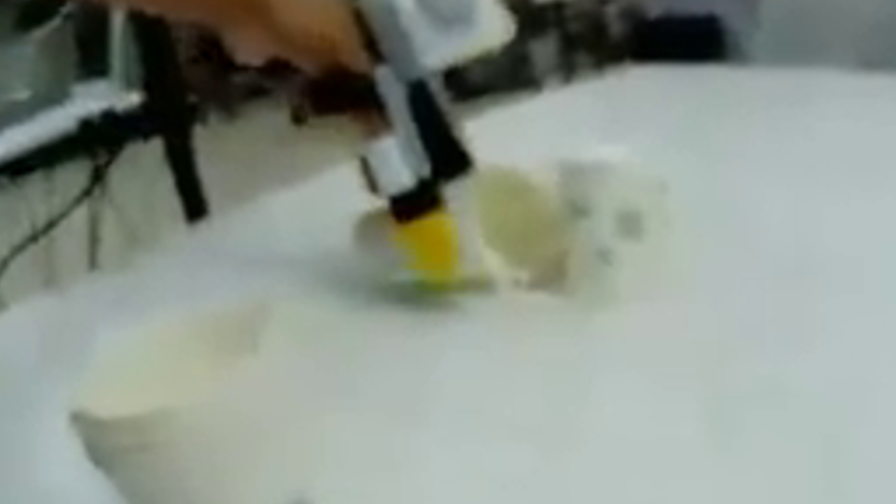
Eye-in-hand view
### Tell me the distance from the viewpoint to the white paper cup near <614, 201>.
about 15.7 inches

### Hey, how wide's the white paper cup near <614, 201>?
about 2.3 inches

### How long is the white paper cup near <614, 201> physically?
about 3.3 inches

